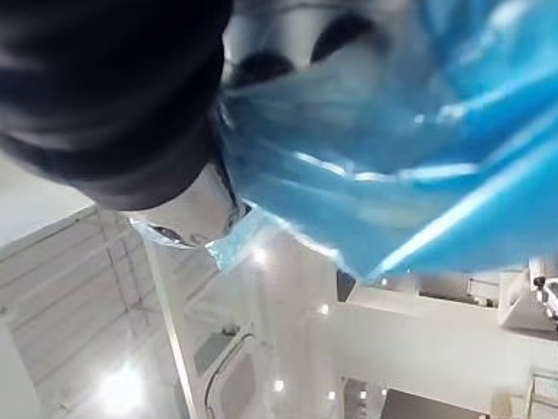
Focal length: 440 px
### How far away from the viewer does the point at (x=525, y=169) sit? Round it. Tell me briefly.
9 centimetres or so.

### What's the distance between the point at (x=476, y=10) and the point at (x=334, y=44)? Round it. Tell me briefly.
2 centimetres

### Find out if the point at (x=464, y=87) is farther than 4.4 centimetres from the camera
Yes.

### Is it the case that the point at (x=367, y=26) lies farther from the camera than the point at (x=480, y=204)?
No.

